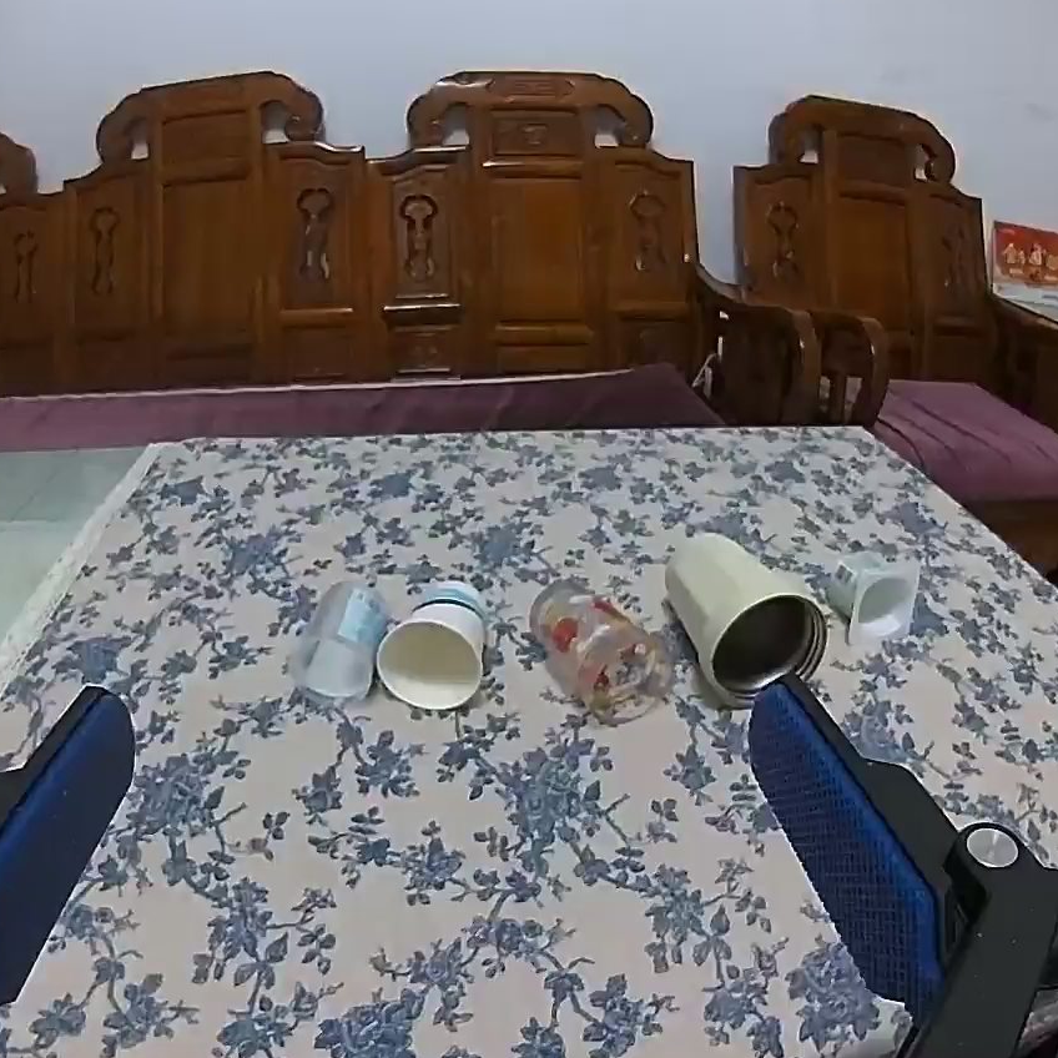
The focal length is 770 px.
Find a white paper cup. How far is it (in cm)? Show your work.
Pixel: (428, 658)
Edges: (378, 646), (484, 646)
Size in pixels = 484 − 378 = 106 px
Physical size ≈ 7.2 cm
Depth = focal length × physical size ÷ size in pixels = 770 × 7.2 ÷ 106 = 52.3 cm
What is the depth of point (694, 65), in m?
1.469
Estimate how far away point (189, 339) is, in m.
1.594
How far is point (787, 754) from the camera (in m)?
0.098
